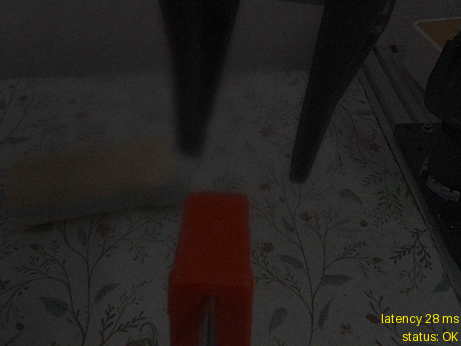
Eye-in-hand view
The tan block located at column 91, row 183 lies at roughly 18.2 in from the camera.
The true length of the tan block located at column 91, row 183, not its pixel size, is 6.9 in.
